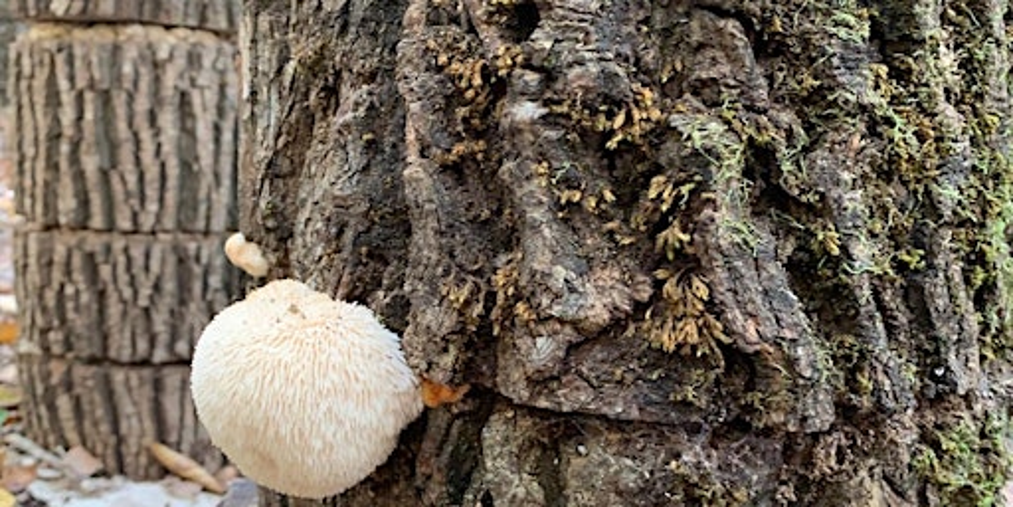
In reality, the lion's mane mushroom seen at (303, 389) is 0.106 m wide.
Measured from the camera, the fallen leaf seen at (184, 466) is 1.448 m away.
